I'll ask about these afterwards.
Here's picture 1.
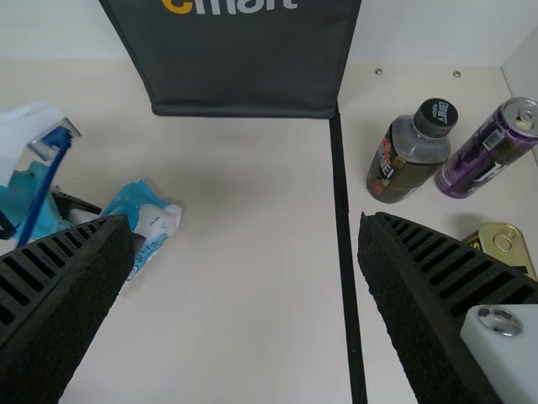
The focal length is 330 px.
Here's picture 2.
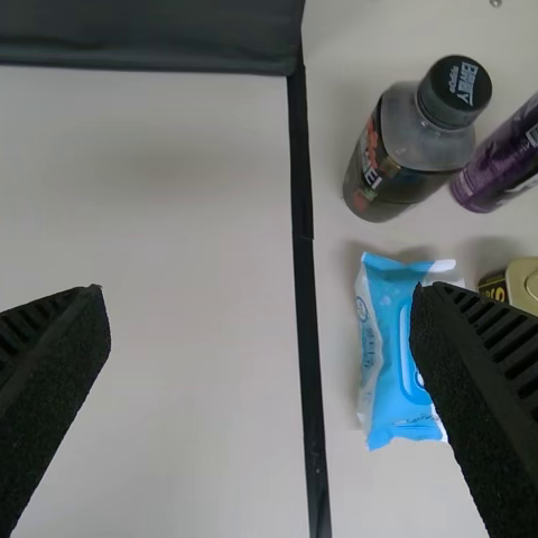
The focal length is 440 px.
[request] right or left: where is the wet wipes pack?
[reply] Right.
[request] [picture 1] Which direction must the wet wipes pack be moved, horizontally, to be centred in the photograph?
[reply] Right.
